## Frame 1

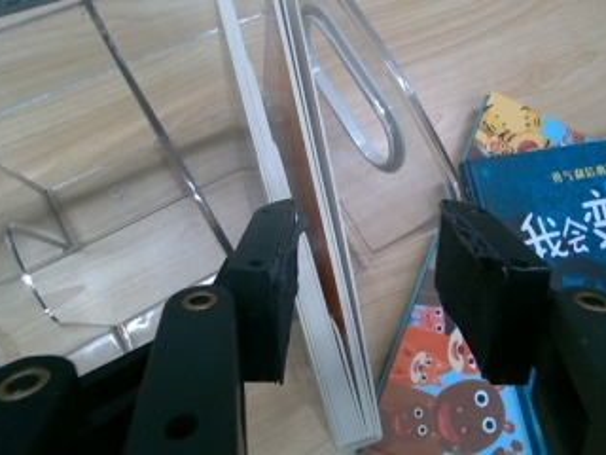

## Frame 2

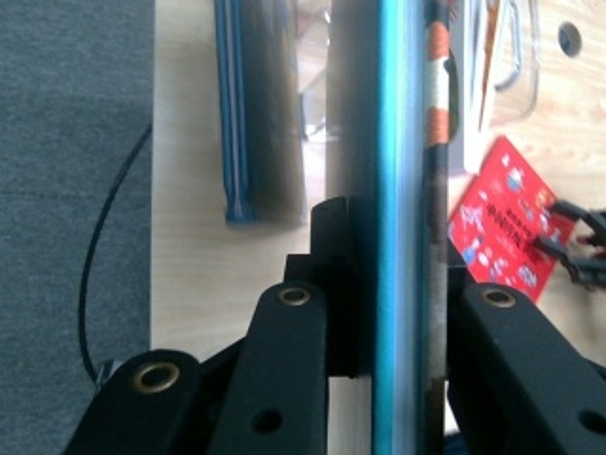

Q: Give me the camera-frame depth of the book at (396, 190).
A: approx. 6.4 centimetres
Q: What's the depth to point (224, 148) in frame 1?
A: approx. 28.7 centimetres
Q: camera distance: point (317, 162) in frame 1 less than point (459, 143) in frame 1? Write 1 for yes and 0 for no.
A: 1
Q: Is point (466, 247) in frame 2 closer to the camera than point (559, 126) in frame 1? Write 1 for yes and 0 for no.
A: 0
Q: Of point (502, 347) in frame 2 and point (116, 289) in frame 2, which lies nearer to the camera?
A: point (502, 347) in frame 2
